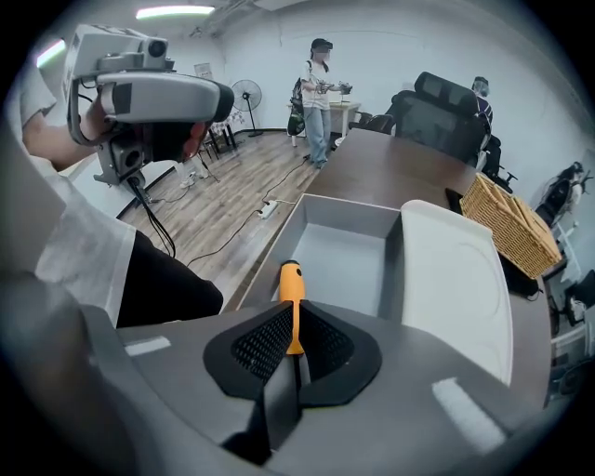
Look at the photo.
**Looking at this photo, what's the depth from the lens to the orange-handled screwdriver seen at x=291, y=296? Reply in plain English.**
In this image, the depth of the orange-handled screwdriver seen at x=291, y=296 is roughly 12.9 cm.

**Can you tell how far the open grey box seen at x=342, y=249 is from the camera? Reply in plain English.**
In this image, the depth of the open grey box seen at x=342, y=249 is roughly 18.3 cm.

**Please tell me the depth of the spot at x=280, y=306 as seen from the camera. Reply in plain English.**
The depth of the spot at x=280, y=306 is 9.7 cm.

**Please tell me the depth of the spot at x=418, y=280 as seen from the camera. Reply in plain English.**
From where the picture was taken, the spot at x=418, y=280 is about 9.0 cm away.

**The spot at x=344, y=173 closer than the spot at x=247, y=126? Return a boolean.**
True

